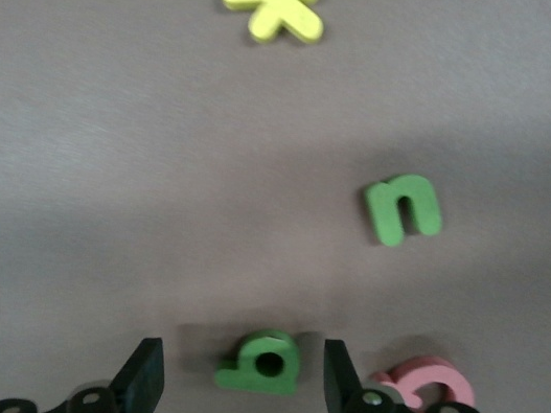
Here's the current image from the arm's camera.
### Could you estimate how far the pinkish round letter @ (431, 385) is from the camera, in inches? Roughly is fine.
6 in

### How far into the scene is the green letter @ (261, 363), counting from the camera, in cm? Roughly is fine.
16 cm

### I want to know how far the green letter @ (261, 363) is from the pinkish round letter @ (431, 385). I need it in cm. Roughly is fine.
7 cm

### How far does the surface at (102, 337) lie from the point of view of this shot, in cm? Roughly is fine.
16 cm

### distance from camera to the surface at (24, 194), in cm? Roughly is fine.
15 cm

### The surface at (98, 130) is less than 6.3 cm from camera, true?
no

